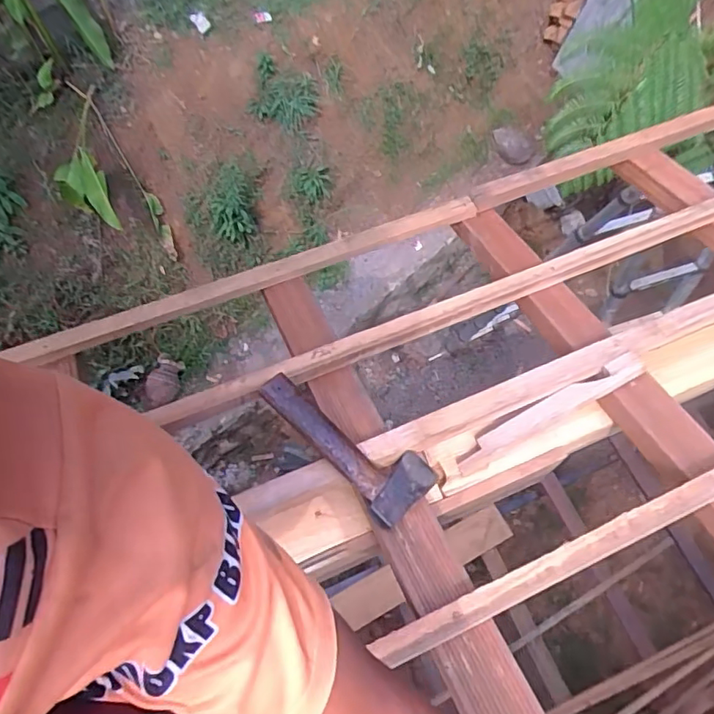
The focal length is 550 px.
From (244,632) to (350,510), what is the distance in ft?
1.472

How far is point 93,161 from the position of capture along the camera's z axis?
2286mm

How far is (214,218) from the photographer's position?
2.785 m

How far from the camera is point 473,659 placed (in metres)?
0.559

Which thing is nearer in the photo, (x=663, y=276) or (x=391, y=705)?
(x=391, y=705)

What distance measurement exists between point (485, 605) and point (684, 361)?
50.6cm

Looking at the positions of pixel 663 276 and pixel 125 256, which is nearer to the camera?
pixel 663 276

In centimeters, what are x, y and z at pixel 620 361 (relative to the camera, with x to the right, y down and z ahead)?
(35.5, 0.6, 73.7)

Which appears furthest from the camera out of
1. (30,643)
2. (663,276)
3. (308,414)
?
(663,276)

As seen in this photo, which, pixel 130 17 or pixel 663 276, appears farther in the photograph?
pixel 130 17

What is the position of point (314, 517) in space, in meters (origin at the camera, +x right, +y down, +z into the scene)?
(-0.054, 0.207, 0.707)

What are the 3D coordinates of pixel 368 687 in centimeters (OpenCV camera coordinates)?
(0.7, 20.4, 33.7)

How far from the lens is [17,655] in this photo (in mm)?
178

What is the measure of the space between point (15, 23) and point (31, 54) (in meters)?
0.111

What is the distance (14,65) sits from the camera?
2236mm

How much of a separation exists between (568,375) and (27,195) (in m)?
2.489

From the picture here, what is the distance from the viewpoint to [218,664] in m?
0.257

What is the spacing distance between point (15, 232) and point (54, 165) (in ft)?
1.128

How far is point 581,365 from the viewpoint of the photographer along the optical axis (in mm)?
741

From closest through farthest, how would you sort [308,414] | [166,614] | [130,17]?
1. [166,614]
2. [308,414]
3. [130,17]

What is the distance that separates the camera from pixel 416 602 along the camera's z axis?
23.46 inches

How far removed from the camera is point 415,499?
64.6 centimetres

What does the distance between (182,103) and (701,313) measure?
2.429 metres
